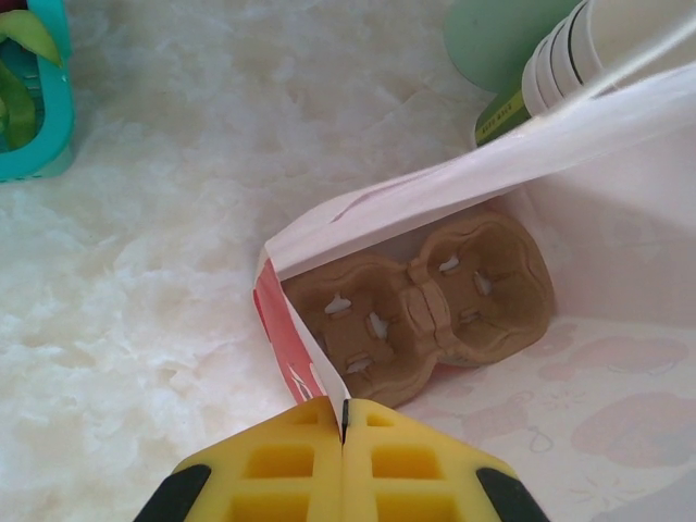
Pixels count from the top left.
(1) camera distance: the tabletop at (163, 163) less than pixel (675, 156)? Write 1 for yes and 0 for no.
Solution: 0
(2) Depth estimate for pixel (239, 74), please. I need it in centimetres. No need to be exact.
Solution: 35 centimetres
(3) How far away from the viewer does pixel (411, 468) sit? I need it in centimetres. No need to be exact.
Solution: 7 centimetres
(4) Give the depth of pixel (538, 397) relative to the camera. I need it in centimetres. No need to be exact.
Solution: 23 centimetres
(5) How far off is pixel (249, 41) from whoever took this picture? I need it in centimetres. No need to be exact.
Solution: 36 centimetres
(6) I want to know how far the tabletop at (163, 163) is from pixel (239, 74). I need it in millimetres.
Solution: 97 millimetres
